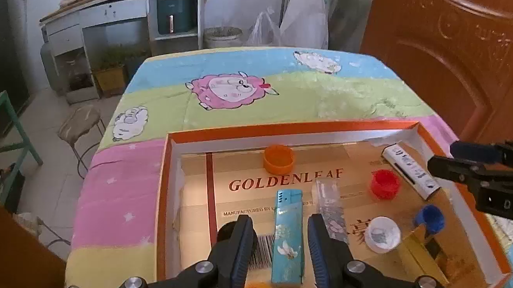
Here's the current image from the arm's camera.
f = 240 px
- To reach the sheep-print cloth at (205, 88), does the red cap at (384, 183) need to go left or right, judging by the image?
- left
- Which way, closer to the camera or farther from it, must the sheep-print cloth at (205, 88) be carried to arrive at the red cap at (384, 183)?
- closer
- When the white cap at (382, 236) is moved to the orange cap at (279, 159), does it go right or left in the photo?
- left
- Does the orange cap at (279, 159) exceed the width that fits between gripper fingers opened to 1 centimetre? (Y/N)
- Y
- Which way does the red cap at (384, 183) have to go in the picture to reach the sheep-print cloth at (205, 88)? Up or down?
- up
